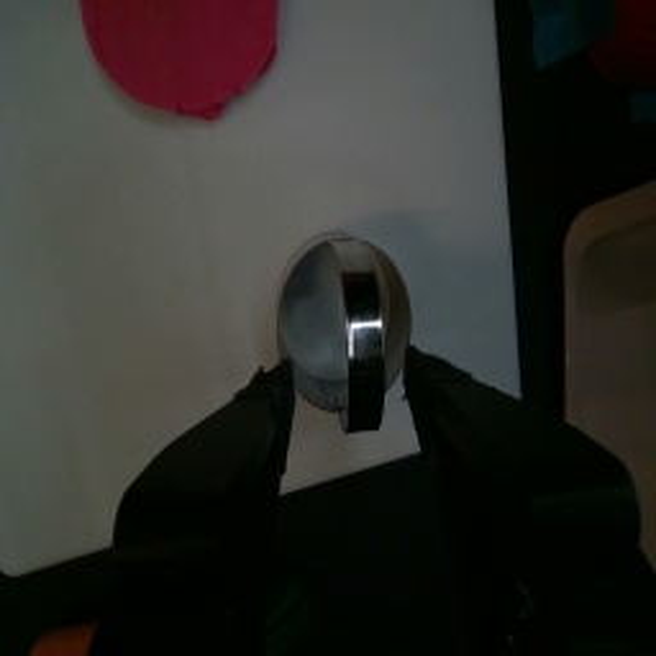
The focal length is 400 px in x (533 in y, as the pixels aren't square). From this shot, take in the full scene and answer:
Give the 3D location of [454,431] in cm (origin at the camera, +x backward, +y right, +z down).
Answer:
(-10.1, 3.2, 2.0)

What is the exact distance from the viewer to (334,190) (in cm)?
18.5

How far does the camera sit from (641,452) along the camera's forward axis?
227 mm

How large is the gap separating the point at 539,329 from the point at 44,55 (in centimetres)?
24.6

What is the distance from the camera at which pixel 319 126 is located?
7.08 inches

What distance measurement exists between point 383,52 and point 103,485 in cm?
19.9

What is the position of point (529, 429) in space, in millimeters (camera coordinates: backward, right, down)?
(-86, 44, 16)

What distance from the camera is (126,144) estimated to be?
0.169 m

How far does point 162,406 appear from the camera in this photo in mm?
188

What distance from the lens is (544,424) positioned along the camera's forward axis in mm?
87

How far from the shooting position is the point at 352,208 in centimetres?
18.8

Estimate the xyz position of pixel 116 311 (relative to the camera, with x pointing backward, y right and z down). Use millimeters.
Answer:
(-179, -94, -6)

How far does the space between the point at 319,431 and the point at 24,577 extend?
150mm

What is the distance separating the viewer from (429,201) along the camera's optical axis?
0.633ft

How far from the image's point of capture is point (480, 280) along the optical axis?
20.2 centimetres

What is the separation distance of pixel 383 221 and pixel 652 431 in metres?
0.181

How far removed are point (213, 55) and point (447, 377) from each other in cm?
13.4

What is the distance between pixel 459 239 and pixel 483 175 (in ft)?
0.083
